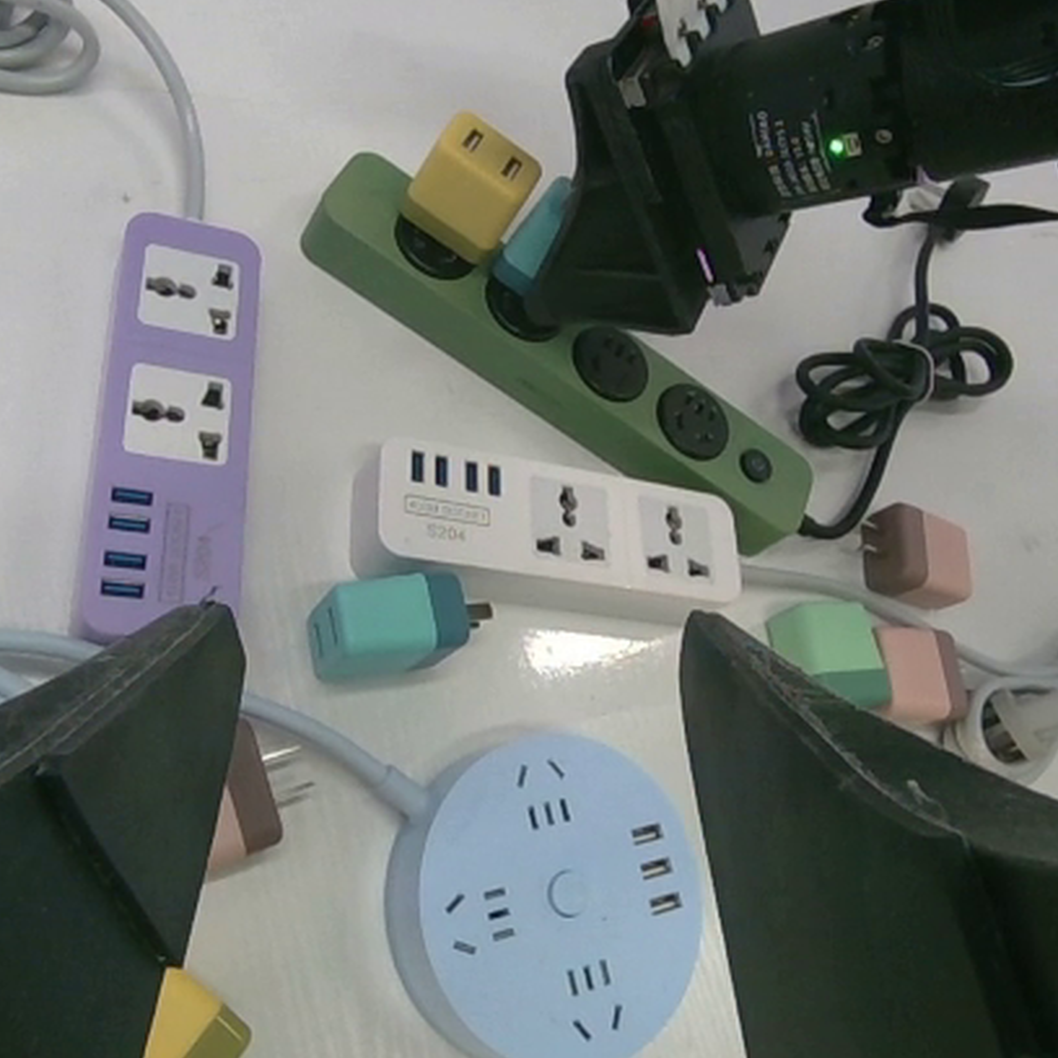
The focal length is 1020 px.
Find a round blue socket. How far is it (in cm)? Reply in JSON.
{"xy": [543, 885], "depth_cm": 33.5}
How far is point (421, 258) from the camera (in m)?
0.407
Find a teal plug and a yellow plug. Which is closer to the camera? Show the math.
Teal plug: at (825, 639), depth ≈ 43.3 cm
Yellow plug: at (473, 180), depth ≈ 37.8 cm
Comparison: 37.8 < 43.3
Closer to the camera: yellow plug
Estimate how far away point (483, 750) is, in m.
0.357
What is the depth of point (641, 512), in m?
0.409
